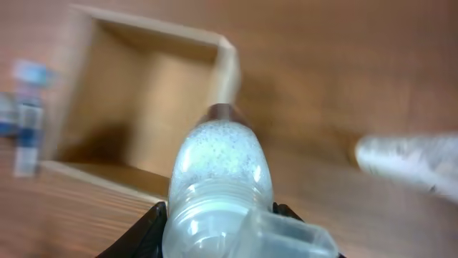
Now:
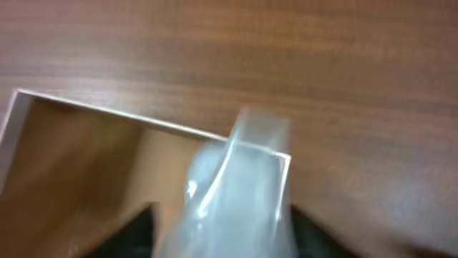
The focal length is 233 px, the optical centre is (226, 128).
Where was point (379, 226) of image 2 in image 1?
[314, 120]
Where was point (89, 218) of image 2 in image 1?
[126, 114]
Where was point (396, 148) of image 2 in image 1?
[329, 69]
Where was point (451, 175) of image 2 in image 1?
[366, 86]
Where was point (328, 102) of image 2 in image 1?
[284, 39]
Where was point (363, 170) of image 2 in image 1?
[305, 84]
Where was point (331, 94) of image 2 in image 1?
[286, 33]
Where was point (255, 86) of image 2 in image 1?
[234, 29]
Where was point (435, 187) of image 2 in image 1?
[354, 94]
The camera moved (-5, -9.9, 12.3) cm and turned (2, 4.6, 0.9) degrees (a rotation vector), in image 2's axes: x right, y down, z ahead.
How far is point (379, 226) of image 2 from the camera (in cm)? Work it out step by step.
Match in image 1: (314, 120)
Lens distortion: small
Corrected for the turn = (314, 120) rotated by (-2, -4.6, -0.9) degrees = (293, 127)
Shift in y = 127 - 226 = -99 px
Pixels from centre = 127 - 128 = -1 px
Depth = (focal length · move down - pixels from centre · move ahead) / shift = (233 · (-9.9) - (-1) · 12.3) / (-99) = (-2306.7 - (-12.3)) / (-99) = -2294.4 / (-99) = 23.2 cm
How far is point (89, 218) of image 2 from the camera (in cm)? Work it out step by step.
Match in image 1: (126, 114)
Lens distortion: small
Corrected for the turn = (126, 114) rotated by (-2, -4.6, -0.9) degrees = (103, 124)
Shift in y = 124 - 218 = -94 px
Pixels from centre = 124 - 128 = -4 px
Depth = (focal length · move down - pixels from centre · move ahead) / shift = (233 · (-9.9) - (-4) · 12.3) / (-94) = (-2306.7 - (-49.2)) / (-94) = -2257.5 / (-94) = 24.0 cm
